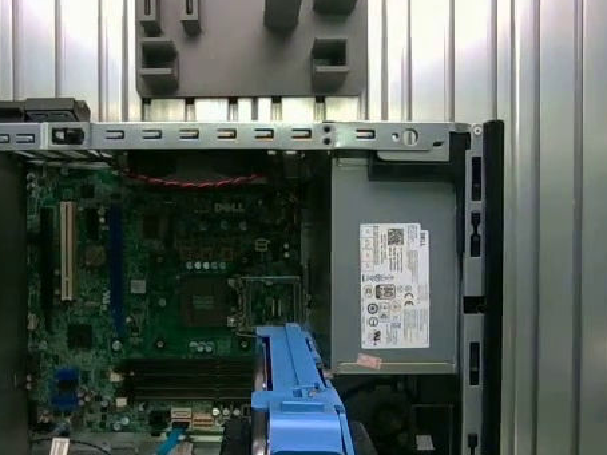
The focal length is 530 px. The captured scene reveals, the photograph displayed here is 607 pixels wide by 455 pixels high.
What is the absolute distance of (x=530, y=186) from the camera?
50.2cm

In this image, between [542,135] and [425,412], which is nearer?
[425,412]

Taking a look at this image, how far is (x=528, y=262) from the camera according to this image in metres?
0.50

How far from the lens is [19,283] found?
0.44m

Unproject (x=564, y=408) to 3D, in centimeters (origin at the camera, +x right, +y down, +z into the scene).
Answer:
(24.2, 16.9, 50.5)

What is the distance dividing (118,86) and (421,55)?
0.28 metres

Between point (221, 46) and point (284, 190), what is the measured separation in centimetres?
14.2

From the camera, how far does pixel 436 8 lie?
49.5cm

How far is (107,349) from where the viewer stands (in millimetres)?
455

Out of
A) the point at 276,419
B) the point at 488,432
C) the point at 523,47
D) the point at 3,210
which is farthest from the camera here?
the point at 523,47

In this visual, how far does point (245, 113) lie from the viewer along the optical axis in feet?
1.57

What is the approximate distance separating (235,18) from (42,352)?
1.132ft

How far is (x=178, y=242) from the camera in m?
0.46

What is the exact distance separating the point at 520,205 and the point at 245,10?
30.7 centimetres

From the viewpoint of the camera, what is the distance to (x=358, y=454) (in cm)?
13.0

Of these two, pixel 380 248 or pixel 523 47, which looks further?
pixel 523 47

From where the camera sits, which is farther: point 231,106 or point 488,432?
point 231,106

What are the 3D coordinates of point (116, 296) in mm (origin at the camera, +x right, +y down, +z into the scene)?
(-164, 61, 453)

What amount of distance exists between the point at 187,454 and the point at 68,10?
1.362 feet

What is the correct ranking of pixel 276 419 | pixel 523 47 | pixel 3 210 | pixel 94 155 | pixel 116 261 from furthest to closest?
pixel 523 47 → pixel 116 261 → pixel 3 210 → pixel 94 155 → pixel 276 419

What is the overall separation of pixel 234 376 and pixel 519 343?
26.4cm

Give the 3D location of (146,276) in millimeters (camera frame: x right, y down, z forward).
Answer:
(-139, 43, 457)

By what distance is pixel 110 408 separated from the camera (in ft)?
1.49
